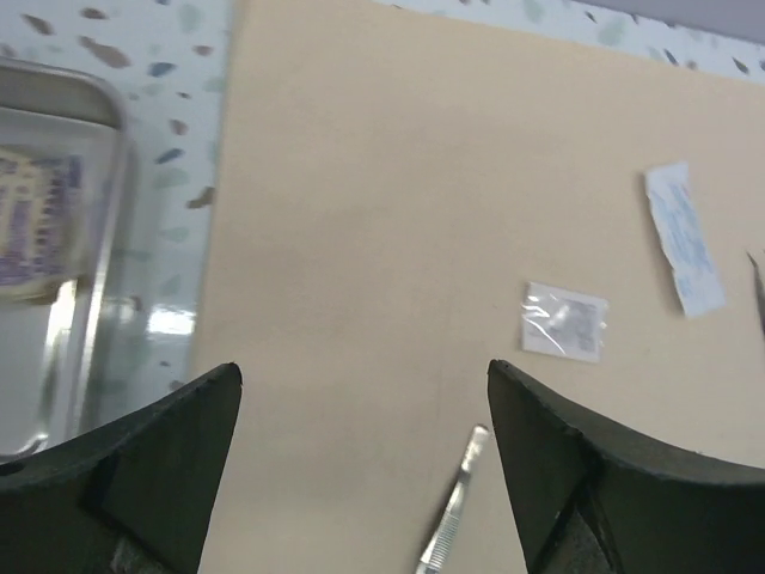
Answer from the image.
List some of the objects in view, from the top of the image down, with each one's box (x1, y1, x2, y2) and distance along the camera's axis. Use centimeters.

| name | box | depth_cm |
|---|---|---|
| brown paper sheet | [197, 0, 765, 574] | 31.3 |
| metal tray | [0, 59, 128, 464] | 25.9 |
| white paper packet | [645, 163, 726, 317] | 34.9 |
| small clear plastic packet | [522, 282, 608, 362] | 32.7 |
| silver scalpel handle | [416, 425, 490, 574] | 29.1 |

